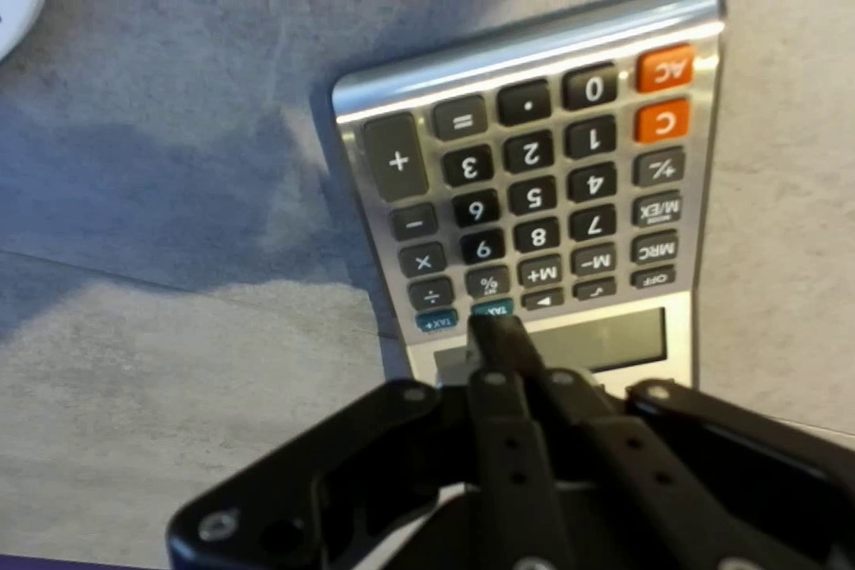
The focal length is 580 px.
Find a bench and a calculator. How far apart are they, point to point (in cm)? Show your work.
Bench: pixel (118, 412), depth ~ 24.4 cm
Calculator: pixel (533, 198), depth ~ 16.8 cm
Difference across the image ~ 17.4 cm
Depth difference = 24.4 - 16.8 = 7.6 cm
Straight-line distance = sqrt(difference across the image**2 + depth difference**2) = sqrt(17.4**2 + 7.6**2) = 19.0 cm
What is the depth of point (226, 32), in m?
0.15
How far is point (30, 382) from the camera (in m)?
0.23
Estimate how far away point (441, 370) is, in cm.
21.2
